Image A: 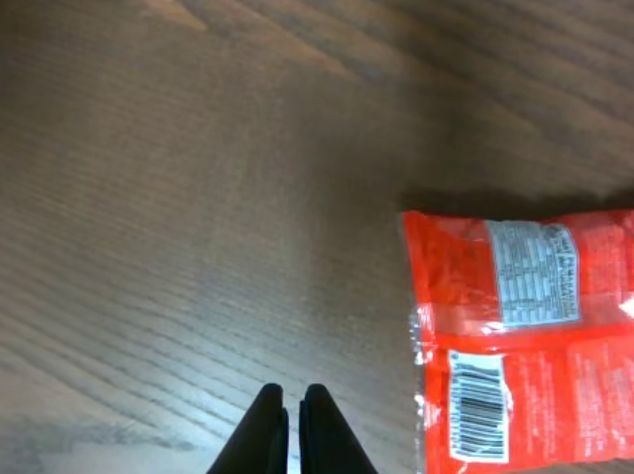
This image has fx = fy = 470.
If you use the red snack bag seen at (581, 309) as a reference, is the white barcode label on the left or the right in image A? Left
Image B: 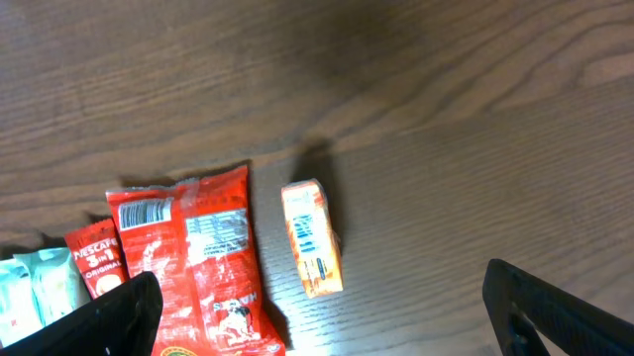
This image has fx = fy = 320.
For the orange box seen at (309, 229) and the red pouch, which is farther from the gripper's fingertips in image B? The red pouch
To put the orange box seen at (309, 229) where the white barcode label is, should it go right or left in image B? Left
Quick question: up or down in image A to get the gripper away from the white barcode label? Up
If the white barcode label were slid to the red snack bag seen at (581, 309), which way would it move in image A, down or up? Up
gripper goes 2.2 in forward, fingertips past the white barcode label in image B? No
